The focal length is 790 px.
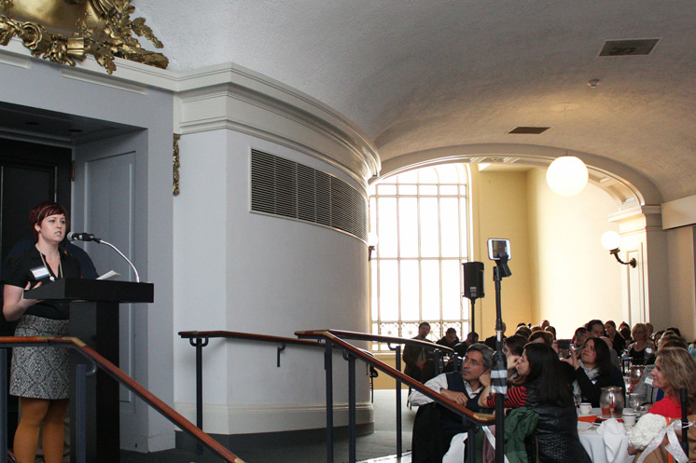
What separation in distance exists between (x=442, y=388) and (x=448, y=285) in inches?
508

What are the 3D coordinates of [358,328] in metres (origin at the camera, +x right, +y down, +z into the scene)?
(0.10, 0.90, 7.30)

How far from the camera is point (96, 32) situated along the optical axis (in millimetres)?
5189

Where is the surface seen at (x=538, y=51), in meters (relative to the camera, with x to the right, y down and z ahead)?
(1.86, -1.75, 7.83)

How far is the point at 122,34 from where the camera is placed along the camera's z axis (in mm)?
5364

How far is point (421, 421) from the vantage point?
4.65 meters

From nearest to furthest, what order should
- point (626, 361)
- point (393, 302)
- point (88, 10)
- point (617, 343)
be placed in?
1. point (88, 10)
2. point (626, 361)
3. point (617, 343)
4. point (393, 302)

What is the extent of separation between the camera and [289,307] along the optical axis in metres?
6.04

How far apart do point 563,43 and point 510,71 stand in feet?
2.63

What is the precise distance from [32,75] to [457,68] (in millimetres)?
4500

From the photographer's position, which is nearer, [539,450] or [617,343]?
[539,450]

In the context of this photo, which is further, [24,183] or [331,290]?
[331,290]

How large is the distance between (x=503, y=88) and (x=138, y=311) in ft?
17.1

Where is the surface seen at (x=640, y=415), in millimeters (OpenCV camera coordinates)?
(1636, 1037, 4469)

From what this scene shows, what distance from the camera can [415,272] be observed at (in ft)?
57.5

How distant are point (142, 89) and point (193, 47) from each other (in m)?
0.54

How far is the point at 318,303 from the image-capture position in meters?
6.44

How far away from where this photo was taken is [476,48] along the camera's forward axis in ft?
24.8

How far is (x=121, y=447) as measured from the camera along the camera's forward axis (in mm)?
5429

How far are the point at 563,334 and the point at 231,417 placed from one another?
42.7 feet

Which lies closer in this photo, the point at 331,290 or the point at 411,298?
the point at 331,290

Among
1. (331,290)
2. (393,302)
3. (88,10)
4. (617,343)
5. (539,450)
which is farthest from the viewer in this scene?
(393,302)

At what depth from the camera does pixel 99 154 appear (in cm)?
565
